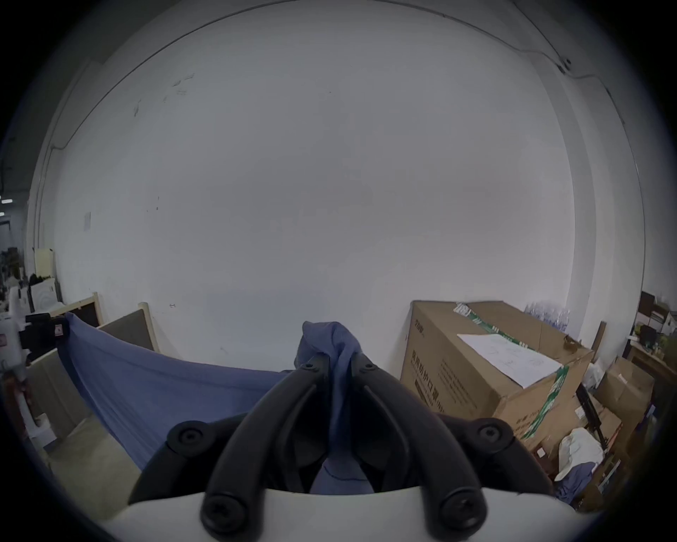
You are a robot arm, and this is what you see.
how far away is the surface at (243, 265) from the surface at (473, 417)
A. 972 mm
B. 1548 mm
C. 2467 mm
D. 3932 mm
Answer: A
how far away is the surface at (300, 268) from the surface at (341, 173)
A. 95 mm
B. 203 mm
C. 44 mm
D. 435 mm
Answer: D
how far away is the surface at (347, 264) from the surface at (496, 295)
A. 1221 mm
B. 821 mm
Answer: B
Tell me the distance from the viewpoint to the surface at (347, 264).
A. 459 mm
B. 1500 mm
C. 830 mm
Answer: C
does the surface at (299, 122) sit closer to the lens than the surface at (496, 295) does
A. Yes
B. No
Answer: A
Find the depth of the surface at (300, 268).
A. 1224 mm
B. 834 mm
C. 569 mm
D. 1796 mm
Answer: B
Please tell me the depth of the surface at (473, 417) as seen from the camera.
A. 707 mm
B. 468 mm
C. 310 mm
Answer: C
